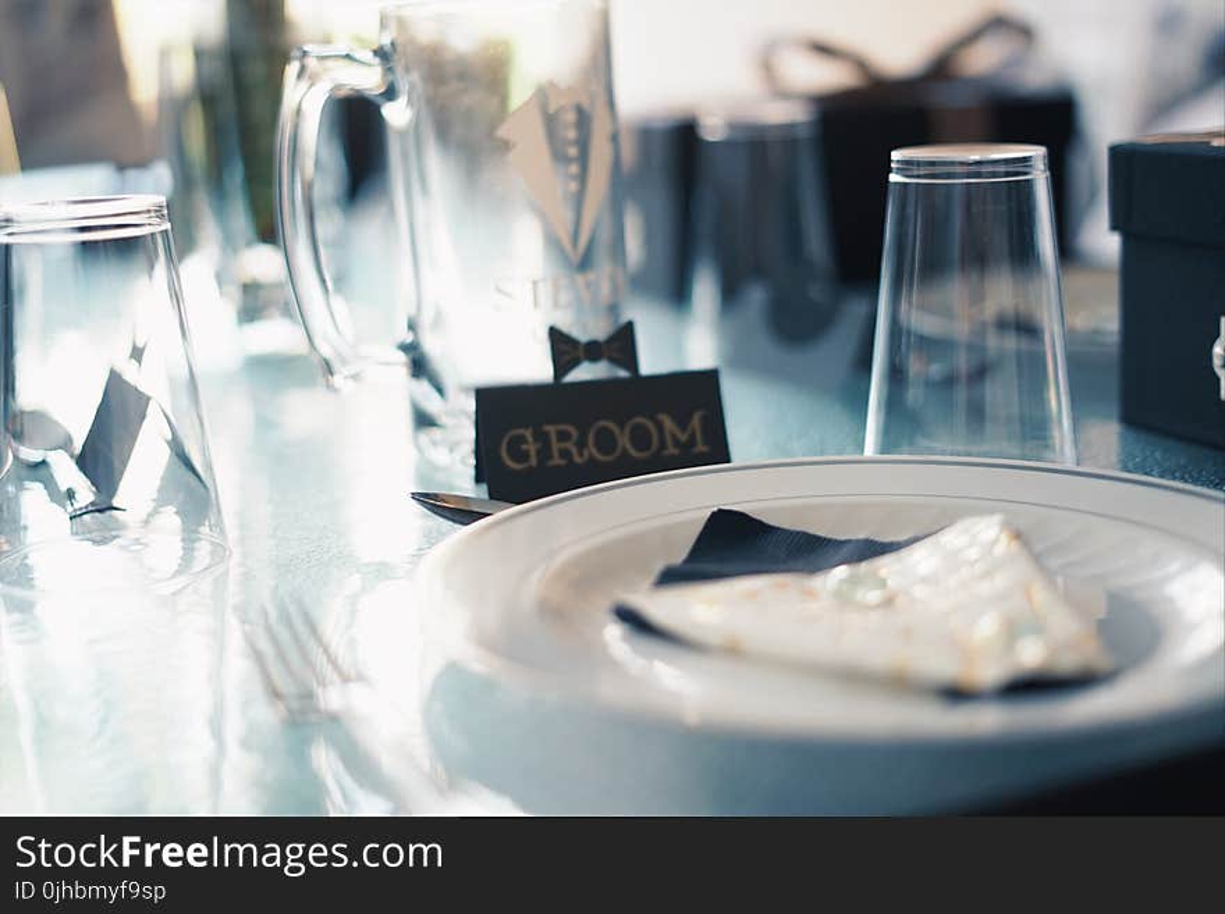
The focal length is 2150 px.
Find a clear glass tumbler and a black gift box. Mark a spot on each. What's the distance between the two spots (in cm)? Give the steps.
Clear glass tumbler: pixel (970, 309), depth ≈ 79.7 cm
Black gift box: pixel (925, 123), depth ≈ 149.5 cm
Gap in the image plane ≈ 19.7 cm
Depth gap = 149.5 − 79.7 = 69.8 cm
Straight-line distance = √(gap in the image plane² + depth gap²) = √(19.7² + 69.8²) = 72.5 cm
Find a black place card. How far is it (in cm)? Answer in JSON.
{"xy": [596, 431], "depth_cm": 81.7}
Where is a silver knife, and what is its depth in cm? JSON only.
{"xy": [460, 505], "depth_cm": 78.3}
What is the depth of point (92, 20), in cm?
177.8
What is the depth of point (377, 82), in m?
0.853
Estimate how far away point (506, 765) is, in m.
0.605
